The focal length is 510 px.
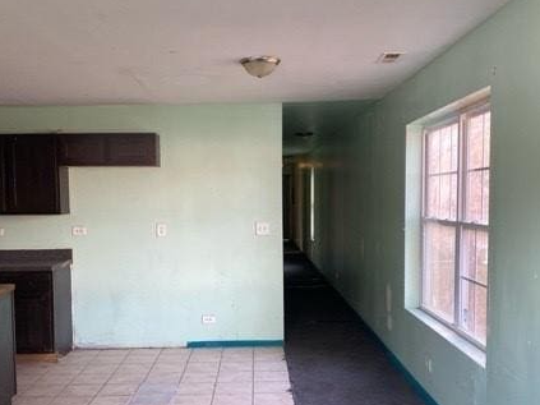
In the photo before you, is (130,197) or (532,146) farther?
(130,197)

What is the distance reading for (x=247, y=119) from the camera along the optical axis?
188 inches

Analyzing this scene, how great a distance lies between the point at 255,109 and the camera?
188 inches

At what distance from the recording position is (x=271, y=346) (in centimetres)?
482

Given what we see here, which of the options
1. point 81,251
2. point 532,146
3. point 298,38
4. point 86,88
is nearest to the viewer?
point 532,146

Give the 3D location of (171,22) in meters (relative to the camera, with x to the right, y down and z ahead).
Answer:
(-0.48, -0.87, 2.47)

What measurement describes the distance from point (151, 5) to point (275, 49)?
2.94ft

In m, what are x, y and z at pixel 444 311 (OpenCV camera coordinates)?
(1.19, 0.74, 3.53)

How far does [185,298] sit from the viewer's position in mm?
4796

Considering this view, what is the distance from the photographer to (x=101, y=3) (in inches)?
86.3

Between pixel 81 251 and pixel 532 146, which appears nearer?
pixel 532 146

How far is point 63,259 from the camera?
4.66m

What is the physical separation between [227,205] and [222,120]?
790 millimetres

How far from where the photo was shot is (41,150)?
4513 mm

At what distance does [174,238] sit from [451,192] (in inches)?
100

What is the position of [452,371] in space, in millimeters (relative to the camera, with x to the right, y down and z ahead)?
(1068, 992, 3024)

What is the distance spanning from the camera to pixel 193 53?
3003 mm

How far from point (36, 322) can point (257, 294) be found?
6.53 feet

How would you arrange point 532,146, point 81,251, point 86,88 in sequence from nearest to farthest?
1. point 532,146
2. point 86,88
3. point 81,251

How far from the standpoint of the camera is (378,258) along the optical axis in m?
4.80

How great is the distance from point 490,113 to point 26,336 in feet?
13.0

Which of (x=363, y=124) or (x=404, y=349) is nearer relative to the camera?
(x=404, y=349)

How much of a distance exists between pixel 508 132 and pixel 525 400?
1173 mm
